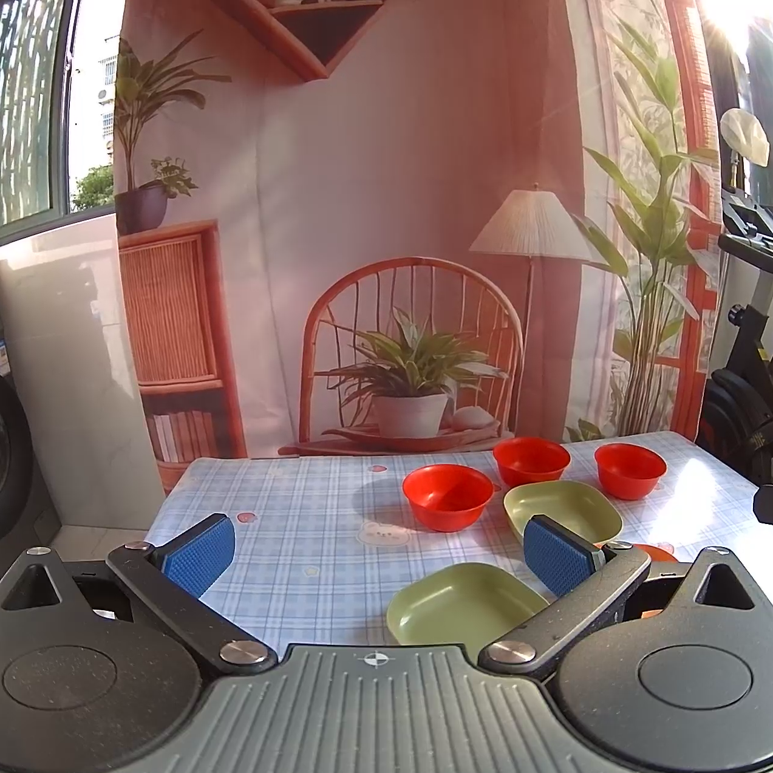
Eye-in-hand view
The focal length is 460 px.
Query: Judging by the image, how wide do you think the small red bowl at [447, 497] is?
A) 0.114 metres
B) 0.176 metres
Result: A
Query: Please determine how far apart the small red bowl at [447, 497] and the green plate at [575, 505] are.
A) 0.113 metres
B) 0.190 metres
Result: B
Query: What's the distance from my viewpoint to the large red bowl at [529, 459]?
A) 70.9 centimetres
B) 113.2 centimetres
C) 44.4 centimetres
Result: A
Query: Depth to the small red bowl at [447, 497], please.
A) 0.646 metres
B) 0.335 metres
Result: A
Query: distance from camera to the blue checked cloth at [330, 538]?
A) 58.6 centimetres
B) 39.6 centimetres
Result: A
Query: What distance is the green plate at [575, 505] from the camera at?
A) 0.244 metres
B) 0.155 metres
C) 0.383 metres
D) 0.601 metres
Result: D
